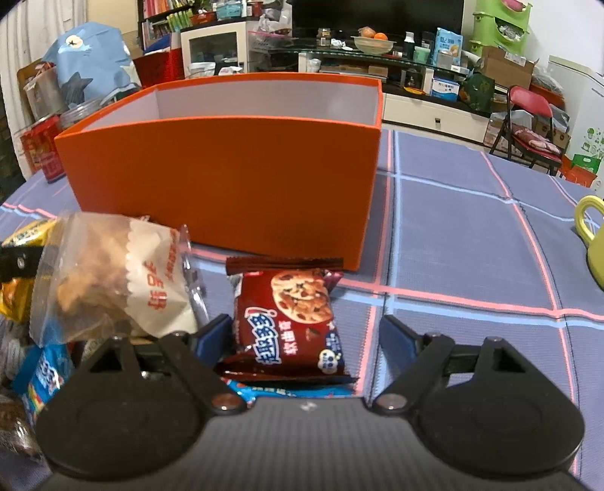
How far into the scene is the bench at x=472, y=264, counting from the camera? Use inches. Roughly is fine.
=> Its depth is about 8 inches.
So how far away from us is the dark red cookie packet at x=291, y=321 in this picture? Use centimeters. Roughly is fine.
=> About 14 centimeters.
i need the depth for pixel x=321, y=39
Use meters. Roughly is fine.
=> Its depth is about 1.19 meters.
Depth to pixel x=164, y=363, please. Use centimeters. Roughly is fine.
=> 8 centimeters.
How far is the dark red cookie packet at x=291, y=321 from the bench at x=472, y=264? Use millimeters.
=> Approximately 158 millimeters.
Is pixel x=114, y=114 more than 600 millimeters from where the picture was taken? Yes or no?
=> no
